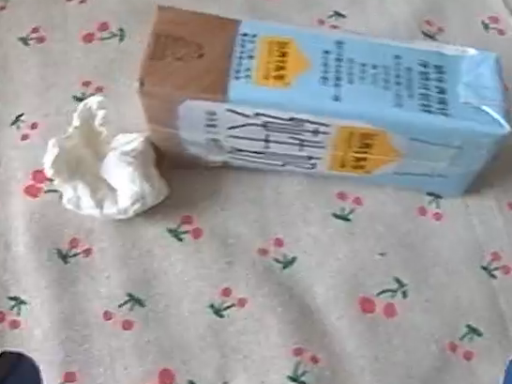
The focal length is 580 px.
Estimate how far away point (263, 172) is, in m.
0.210
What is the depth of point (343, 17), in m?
0.252
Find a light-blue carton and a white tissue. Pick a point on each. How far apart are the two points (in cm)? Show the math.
Light-blue carton: at (260, 95), depth ≈ 16.9 cm
White tissue: at (104, 176), depth ≈ 18.9 cm
Offset in the image plane ≈ 5.7 cm
Depth offset = 18.9 − 16.9 = 2.0 cm
Distance = √(offset in the image plane² + depth offset²) = √(5.7² + 2.0²) = 6.0 cm
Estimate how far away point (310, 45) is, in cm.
17.6
